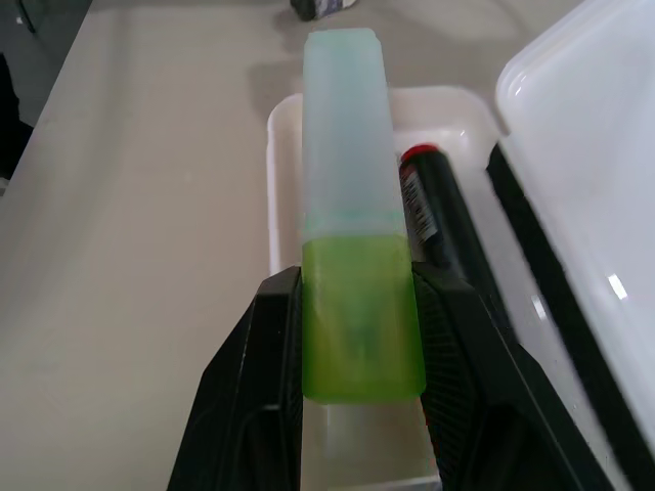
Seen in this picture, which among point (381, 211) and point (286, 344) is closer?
point (286, 344)

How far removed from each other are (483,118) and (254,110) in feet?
0.332

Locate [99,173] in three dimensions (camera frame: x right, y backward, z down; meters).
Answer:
(-0.096, -0.172, -0.031)

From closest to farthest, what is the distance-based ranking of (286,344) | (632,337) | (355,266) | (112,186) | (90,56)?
(286,344) → (355,266) → (632,337) → (112,186) → (90,56)

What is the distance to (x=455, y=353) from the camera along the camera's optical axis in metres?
0.064

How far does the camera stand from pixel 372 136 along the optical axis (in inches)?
4.29

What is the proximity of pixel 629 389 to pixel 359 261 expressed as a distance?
8.4cm

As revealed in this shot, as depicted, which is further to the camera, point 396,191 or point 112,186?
point 112,186

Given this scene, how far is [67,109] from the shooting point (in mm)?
196

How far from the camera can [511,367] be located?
0.062 meters

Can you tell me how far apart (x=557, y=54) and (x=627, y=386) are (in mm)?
118

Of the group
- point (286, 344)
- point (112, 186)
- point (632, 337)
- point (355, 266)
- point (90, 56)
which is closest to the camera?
point (286, 344)

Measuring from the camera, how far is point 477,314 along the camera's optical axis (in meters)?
0.070

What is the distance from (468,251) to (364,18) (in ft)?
0.532

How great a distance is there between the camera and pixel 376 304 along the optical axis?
84 millimetres

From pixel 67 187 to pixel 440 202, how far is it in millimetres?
152

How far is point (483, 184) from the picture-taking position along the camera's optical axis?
0.161m

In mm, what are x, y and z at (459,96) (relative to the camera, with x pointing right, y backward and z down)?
(58, -171, -64)

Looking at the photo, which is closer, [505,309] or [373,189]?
[373,189]

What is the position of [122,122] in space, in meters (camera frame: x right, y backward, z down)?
(-0.095, -0.189, -0.058)

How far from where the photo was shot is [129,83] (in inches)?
8.10

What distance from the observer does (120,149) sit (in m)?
0.179
